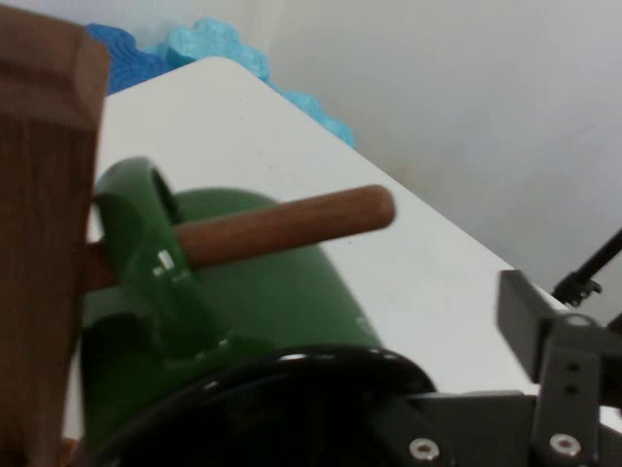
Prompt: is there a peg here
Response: Yes.

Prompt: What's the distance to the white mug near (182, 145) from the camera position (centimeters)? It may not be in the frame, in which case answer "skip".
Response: skip

